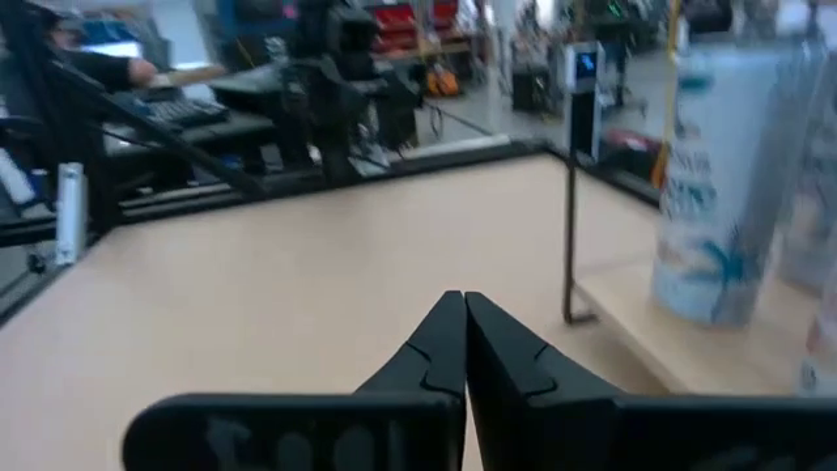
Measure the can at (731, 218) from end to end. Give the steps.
Real span ≈ 14.6 cm
Edges: (719, 323), (752, 44)
Apparent span = sqrt((752 - 719)^2 + (323 - 44)^2) = 281 px
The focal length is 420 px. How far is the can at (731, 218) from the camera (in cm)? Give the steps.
Depth = focal length * real span / apparent span = 420 * 14.6 / 281 = 21.8 cm
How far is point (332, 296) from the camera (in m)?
0.403
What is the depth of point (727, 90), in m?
0.211
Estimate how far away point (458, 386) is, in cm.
6.1
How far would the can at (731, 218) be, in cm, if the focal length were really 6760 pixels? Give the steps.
Depth = focal length * real span / apparent span = 6760 * 14.6 / 281 = 351.2 cm
